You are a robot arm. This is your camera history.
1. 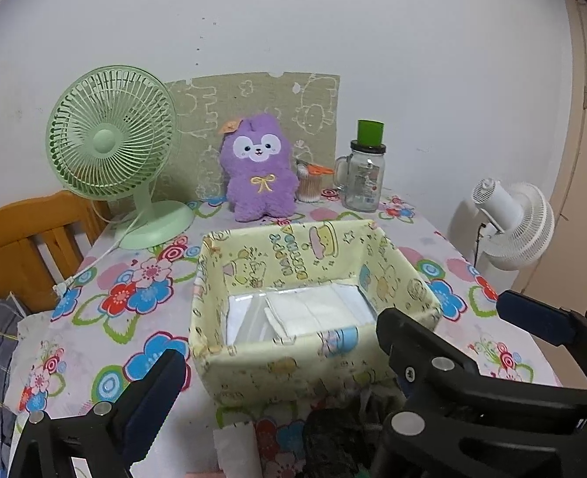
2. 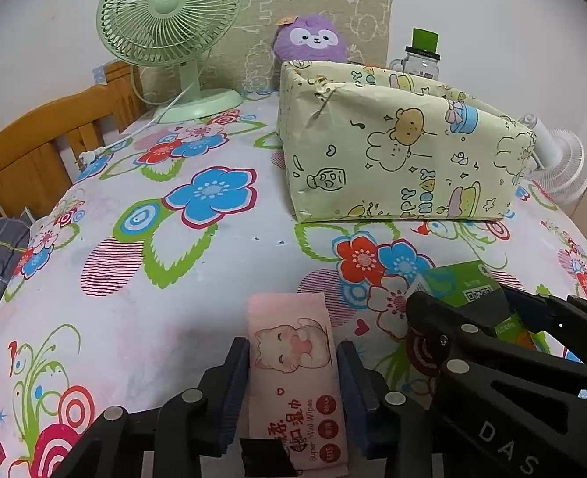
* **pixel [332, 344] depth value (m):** 0.115
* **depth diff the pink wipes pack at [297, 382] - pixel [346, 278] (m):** -0.056
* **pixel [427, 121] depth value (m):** 0.133
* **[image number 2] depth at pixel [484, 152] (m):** 0.148
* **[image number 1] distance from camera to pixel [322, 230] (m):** 0.301
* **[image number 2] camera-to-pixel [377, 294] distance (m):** 0.149
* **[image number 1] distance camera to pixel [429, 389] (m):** 0.058
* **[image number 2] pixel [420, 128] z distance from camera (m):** 0.137
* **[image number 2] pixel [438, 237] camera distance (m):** 0.185
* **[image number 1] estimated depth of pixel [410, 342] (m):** 0.085
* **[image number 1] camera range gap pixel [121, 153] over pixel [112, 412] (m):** 0.260
